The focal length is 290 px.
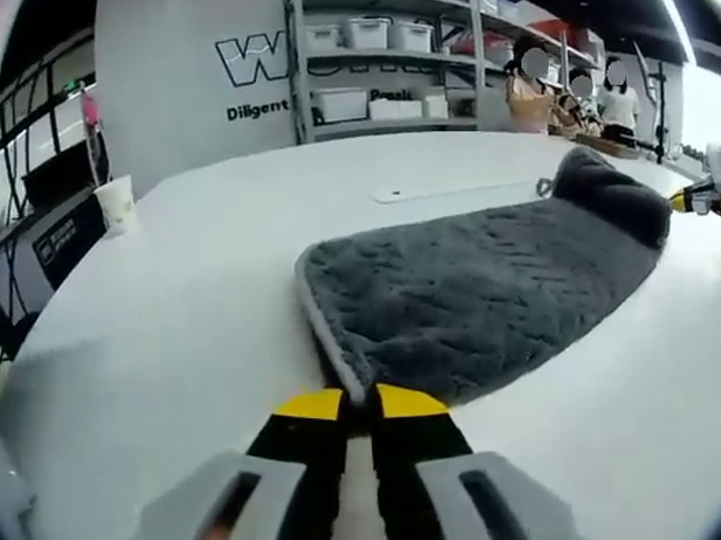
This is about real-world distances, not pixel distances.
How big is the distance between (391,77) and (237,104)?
1.461 m

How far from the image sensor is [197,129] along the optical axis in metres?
1.944

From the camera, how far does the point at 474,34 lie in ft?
5.590

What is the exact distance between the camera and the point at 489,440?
0.329ft

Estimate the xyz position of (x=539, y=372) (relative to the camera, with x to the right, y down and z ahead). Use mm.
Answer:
(95, 55, 125)

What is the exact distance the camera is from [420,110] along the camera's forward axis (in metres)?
2.242

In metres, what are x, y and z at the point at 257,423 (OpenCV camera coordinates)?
(-0.048, 0.073, 0.117)

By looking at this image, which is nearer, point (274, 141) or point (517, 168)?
point (517, 168)

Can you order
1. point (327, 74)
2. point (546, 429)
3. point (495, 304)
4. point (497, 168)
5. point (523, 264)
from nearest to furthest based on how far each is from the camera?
point (546, 429), point (495, 304), point (523, 264), point (497, 168), point (327, 74)

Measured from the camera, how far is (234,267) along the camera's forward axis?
239 millimetres

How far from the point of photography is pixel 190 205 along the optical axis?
42.4 cm

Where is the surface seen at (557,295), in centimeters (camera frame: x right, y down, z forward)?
(12.6, 1.8, 15.3)

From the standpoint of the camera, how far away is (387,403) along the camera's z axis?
0.095 m

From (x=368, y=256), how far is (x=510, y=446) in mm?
144

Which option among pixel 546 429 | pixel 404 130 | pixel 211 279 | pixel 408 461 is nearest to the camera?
pixel 408 461

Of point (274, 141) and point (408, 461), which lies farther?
point (274, 141)

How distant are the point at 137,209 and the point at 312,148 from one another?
50.4cm

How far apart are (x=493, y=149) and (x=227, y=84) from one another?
225.2 cm

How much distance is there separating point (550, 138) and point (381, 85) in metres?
1.868

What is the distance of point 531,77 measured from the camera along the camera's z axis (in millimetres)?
1164

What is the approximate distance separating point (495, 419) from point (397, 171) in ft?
1.407

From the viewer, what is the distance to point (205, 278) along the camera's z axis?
0.744 ft

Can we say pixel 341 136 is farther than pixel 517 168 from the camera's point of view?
Yes
